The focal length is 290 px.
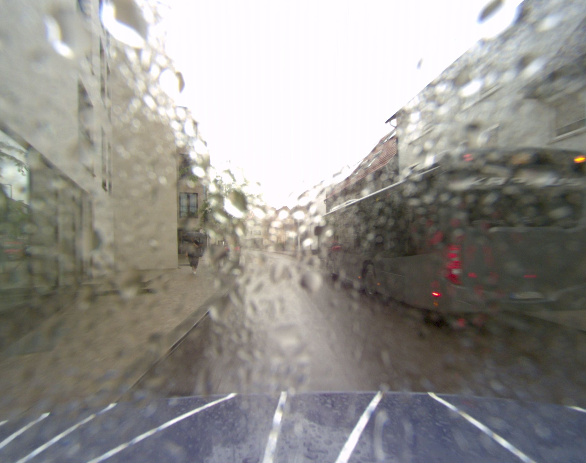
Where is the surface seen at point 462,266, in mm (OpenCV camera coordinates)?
(2555, 538, 4397)

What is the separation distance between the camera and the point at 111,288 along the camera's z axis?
803 cm

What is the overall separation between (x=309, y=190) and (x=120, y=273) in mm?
28729

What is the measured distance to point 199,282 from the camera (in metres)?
11.4

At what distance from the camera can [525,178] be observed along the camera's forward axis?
15.0ft

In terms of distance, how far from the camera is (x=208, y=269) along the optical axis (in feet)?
55.9

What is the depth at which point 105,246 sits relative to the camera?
11.6 meters

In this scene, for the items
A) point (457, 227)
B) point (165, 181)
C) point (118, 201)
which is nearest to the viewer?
point (457, 227)

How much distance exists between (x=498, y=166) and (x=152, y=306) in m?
7.76

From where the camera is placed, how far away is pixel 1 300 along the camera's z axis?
6944 millimetres

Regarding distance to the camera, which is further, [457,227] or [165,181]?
[165,181]

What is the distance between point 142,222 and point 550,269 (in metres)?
14.9

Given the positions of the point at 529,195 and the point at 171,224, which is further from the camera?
the point at 171,224

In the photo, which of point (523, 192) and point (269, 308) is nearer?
point (523, 192)

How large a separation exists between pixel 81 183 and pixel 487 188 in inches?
391

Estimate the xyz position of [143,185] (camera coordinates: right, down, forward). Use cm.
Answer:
(-745, -227, 1406)

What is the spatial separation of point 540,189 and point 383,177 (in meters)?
14.3

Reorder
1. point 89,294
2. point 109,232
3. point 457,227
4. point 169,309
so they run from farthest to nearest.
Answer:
point 109,232 > point 89,294 > point 169,309 > point 457,227

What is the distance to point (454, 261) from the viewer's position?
4.42 meters

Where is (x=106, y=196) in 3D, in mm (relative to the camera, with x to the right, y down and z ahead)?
(-8040, -1471, 12157)

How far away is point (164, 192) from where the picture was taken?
14515 mm

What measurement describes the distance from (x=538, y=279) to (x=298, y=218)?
131 ft

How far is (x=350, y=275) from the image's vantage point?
9129 mm
